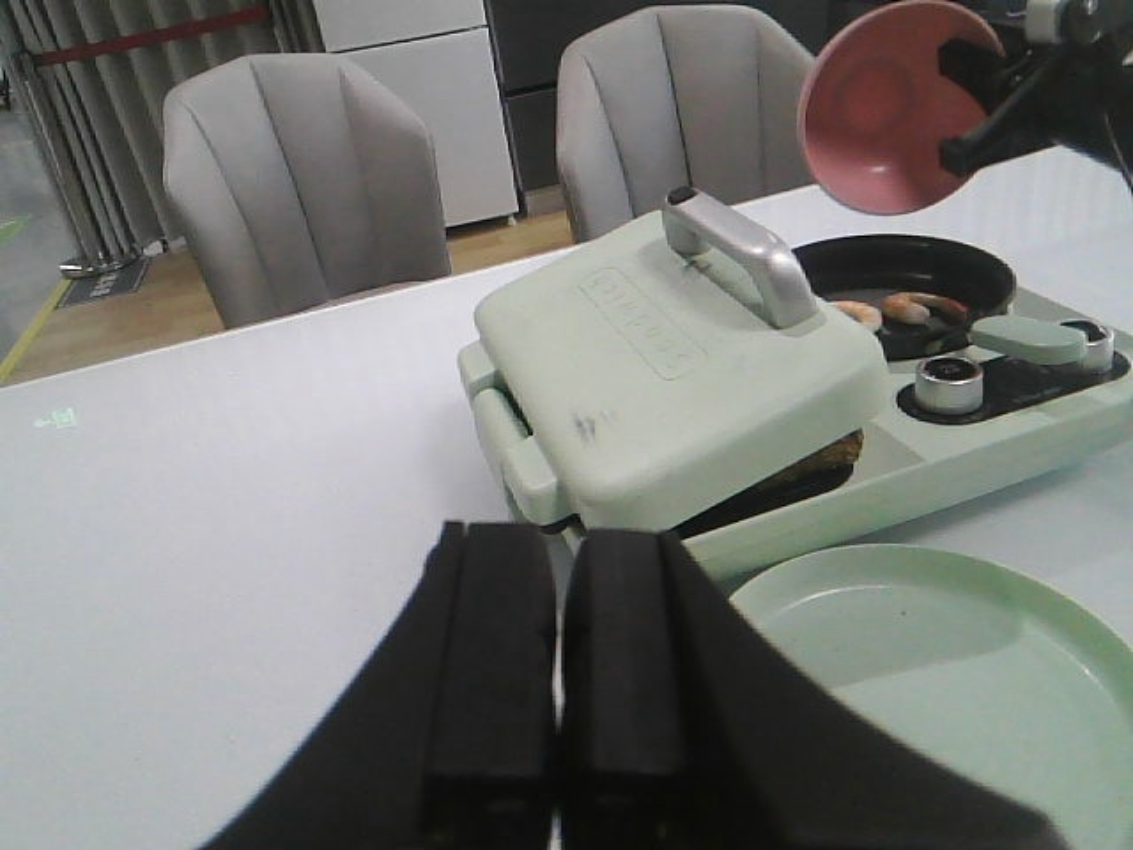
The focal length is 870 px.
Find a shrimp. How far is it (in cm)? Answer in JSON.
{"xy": [910, 309], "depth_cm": 56.5}
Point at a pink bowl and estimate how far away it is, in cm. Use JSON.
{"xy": [878, 107], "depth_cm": 59.6}
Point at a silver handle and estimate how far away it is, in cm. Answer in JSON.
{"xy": [698, 222], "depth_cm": 48.0}
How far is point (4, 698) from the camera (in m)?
0.46
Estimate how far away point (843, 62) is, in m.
0.58
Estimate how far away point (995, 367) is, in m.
0.49
